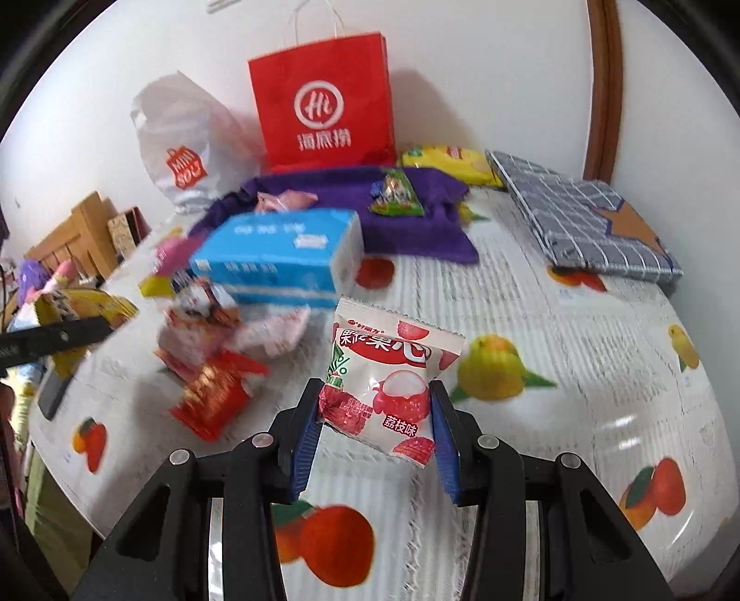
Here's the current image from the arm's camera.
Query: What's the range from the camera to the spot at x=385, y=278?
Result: About 27.2 cm from the camera.
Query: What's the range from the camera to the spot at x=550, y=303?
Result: Estimated at 22.8 cm.
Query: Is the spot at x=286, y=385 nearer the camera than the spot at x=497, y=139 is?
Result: yes
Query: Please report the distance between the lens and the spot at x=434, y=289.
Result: About 25.5 cm from the camera.
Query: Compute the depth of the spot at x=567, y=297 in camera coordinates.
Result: It's about 23.3 cm away.
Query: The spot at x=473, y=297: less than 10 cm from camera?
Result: no
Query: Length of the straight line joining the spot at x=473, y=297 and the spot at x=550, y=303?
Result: Looks like 7.7 cm.
